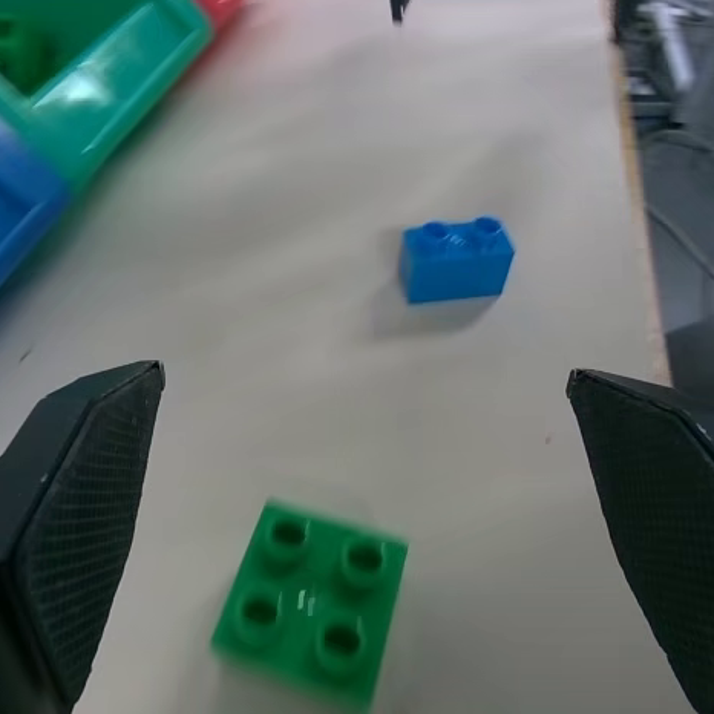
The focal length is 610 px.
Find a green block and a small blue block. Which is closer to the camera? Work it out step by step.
Green block: at (305, 618), depth ≈ 11.5 cm
Small blue block: at (449, 261), depth ≈ 18.5 cm
Comparison: 11.5 < 18.5
Closer: green block
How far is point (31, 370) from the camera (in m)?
0.181
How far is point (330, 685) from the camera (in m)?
0.108
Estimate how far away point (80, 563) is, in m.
0.068
